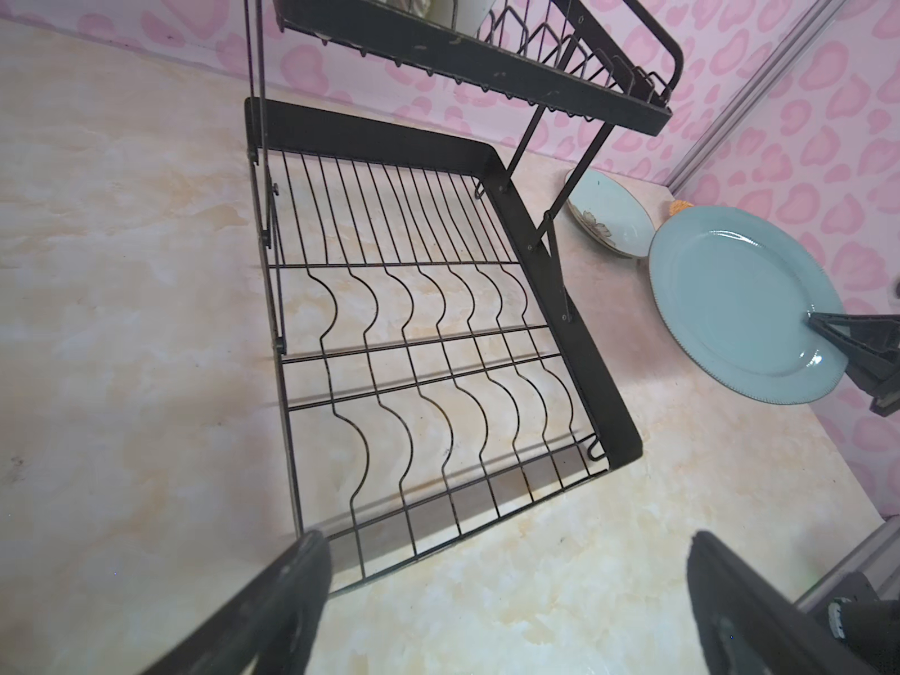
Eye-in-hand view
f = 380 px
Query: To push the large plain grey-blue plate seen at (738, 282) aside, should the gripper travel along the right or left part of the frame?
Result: right
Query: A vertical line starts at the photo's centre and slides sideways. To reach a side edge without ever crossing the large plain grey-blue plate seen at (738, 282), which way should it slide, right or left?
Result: left
